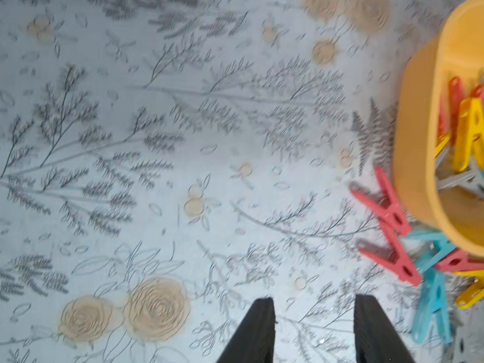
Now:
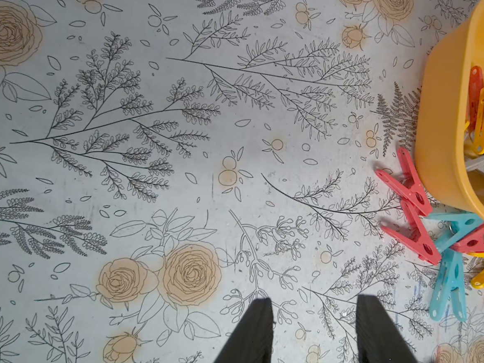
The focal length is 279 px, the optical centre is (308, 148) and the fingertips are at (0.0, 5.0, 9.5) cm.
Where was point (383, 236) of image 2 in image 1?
[361, 258]
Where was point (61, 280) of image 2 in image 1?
[21, 322]
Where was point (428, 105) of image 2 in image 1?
[404, 121]
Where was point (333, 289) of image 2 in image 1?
[309, 316]
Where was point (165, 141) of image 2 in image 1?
[127, 173]
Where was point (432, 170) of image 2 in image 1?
[407, 191]
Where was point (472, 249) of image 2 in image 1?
[455, 268]
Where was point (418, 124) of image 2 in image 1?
[395, 140]
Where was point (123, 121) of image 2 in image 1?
[81, 154]
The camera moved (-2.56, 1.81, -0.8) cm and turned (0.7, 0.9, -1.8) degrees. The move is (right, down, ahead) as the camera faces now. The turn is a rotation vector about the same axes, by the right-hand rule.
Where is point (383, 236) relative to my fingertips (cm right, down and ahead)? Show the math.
Same point in image 1: (361, 258)
Lens distortion: small
Without the rotation = (361, 258) rotated by (-0.7, -0.9, 1.8) degrees = (353, 263)
Shift in x = 353 − 383 = -30 px
Pixels from centre = 353 − 308 = 45 px
Depth = (focal length × move right − pixels from centre × move ahead) / shift = (279 × (-2.56) − 45 × (-0.8)) / (-30) = (-714.24 − (-36)) / (-30) = -678.24 / (-30) = 22.6 cm
Right of the camera ≈ 6.1 cm
Down from the camera ≈ 6.6 cm
Offset = (right, down, depth) − fingertips = (6.1, 6.6, 22.6) − (0.0, 5.0, 9.5) = (6.1, 1.6, 13.1) cm
Between the fingers? no
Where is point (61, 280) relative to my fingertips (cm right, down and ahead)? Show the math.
Same point in image 1: (21, 322)
Lens distortion: small
Without the rotation = (21, 322) rotated by (-0.7, -0.9, 1.8) degrees = (4, 320)
Shift in x = 4 − 61 = -57 px
Pixels from centre = 4 − 308 = -304 px
Depth = (focal length × move right − pixels from centre × move ahead) / shift = (279 × (-2.56) − (-304) × (-0.8)) / (-57) = (-714.24 − 243.2) / (-57) = -957.44 / (-57) = 16.8 cm
Right of the camera ≈ -15.0 cm
Down from the camera ≈ 7.5 cm
Offset = (right, down, depth) − fingertips = (-15.0, 7.5, 16.8) − (0.0, 5.0, 9.5) = (-15.0, 2.5, 7.3) cm
Between the fingers? no
